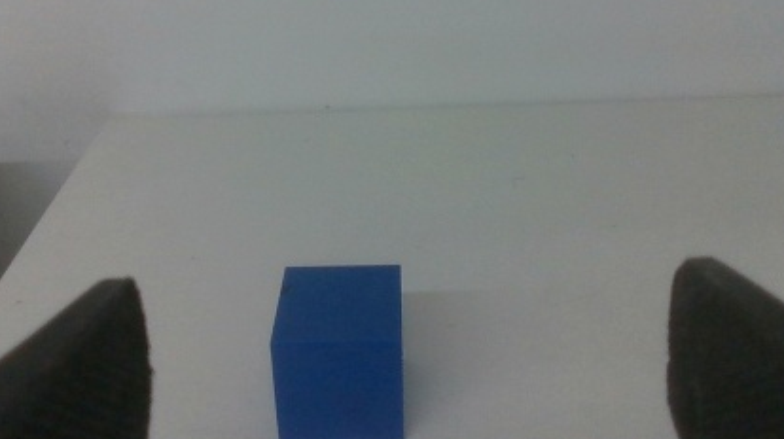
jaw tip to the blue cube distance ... 21.0 cm
